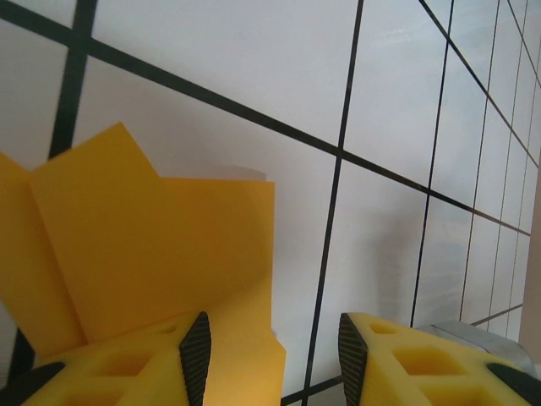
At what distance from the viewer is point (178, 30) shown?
87 mm

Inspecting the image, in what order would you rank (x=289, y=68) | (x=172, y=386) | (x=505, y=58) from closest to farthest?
(x=172, y=386) → (x=289, y=68) → (x=505, y=58)

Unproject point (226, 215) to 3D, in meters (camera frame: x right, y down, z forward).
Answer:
(-0.012, 0.003, 0.097)

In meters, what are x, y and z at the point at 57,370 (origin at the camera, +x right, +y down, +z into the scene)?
(-0.040, 0.031, 0.062)

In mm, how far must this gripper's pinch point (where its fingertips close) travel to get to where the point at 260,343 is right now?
21

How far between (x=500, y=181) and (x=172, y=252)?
0.361 m

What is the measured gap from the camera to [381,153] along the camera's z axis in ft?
0.542

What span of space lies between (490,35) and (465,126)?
9.5cm

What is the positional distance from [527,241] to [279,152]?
0.508 metres

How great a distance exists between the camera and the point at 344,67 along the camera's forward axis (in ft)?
0.456

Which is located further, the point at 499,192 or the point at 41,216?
the point at 499,192

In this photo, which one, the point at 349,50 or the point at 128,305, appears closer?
the point at 128,305

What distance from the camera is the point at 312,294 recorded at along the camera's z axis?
13.5cm

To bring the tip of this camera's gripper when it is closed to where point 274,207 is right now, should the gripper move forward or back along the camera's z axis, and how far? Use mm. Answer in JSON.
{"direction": "forward", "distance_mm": 20}

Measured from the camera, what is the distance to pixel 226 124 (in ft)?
0.328

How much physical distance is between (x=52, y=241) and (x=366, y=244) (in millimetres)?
131

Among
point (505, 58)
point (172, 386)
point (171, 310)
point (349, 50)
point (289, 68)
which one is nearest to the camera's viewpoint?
point (172, 386)

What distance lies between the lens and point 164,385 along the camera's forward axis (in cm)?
6.1

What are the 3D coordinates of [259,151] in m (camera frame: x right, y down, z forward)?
(-0.003, -0.017, 0.110)

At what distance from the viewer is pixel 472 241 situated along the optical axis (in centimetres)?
28.1

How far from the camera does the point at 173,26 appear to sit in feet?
0.283

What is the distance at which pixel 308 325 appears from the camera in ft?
0.441

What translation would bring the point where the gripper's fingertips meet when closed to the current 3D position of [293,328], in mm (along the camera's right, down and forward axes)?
(8, 13, 34)

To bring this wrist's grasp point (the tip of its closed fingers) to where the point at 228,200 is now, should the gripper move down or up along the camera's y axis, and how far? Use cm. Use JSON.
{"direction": "up", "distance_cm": 3.6}

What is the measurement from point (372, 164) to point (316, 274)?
6.1 centimetres

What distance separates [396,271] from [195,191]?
13.8 centimetres

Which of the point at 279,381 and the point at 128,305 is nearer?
the point at 128,305
